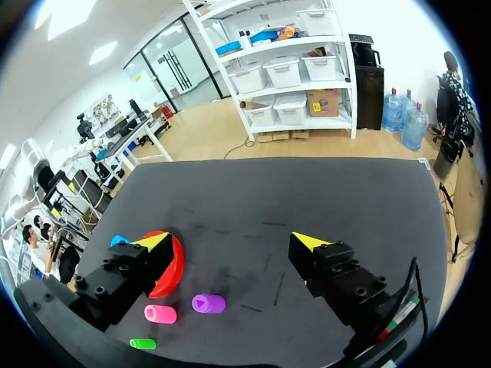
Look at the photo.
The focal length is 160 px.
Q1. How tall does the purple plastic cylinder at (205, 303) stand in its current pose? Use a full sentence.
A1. The purple plastic cylinder at (205, 303) stands 56 mm high.

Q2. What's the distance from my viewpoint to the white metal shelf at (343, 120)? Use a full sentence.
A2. The depth of the white metal shelf at (343, 120) is 1210 mm.

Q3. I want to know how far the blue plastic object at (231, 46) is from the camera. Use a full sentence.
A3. The distance from the camera to the blue plastic object at (231, 46) is 980 mm.

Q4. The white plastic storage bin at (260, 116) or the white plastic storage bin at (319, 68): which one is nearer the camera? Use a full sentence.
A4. In the depth comparison of the white plastic storage bin at (260, 116) and the white plastic storage bin at (319, 68), the closer one is the white plastic storage bin at (319, 68).

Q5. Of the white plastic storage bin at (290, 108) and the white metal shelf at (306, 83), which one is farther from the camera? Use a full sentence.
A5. Between the white metal shelf at (306, 83) and the white plastic storage bin at (290, 108), the one lying at greater depth is the white plastic storage bin.

